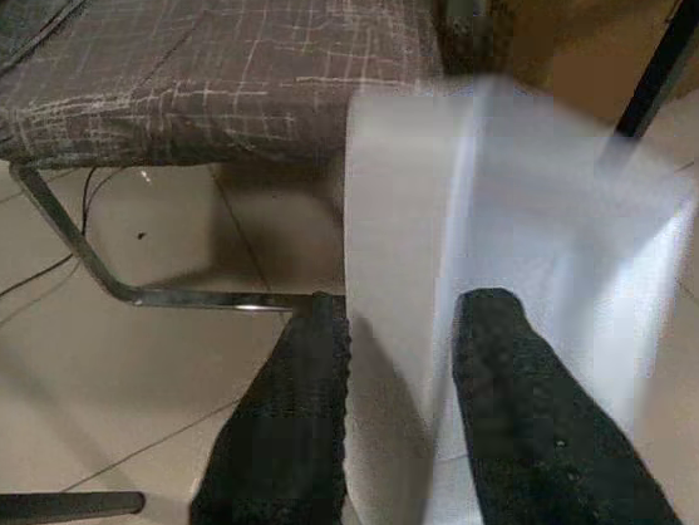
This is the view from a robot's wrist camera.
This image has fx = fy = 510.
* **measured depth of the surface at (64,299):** 80.2 cm
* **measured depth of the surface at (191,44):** 41.8 cm
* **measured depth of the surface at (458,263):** 8.8 cm
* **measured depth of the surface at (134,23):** 43.5 cm
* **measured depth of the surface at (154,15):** 43.6 cm
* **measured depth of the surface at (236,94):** 39.3 cm
